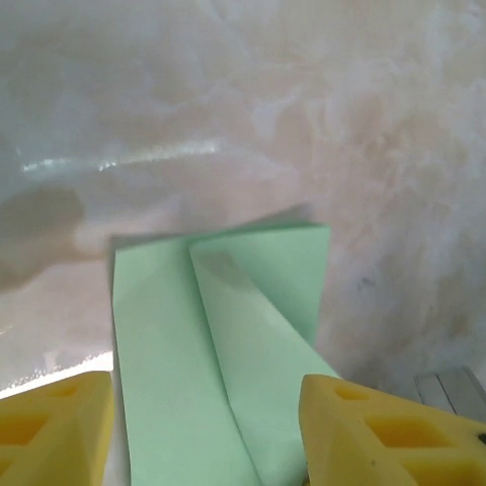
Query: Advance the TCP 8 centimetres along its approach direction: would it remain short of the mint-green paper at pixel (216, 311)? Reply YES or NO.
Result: NO.
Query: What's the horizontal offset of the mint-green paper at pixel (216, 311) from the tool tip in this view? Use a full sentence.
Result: Laterally, the mint-green paper at pixel (216, 311) lies away from the gripper tips by 0.3 centimetres to the right.
